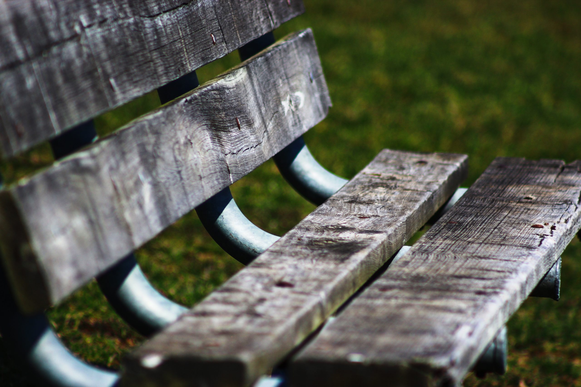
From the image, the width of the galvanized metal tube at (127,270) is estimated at 6 cm.
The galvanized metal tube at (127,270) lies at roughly 127 cm from the camera.
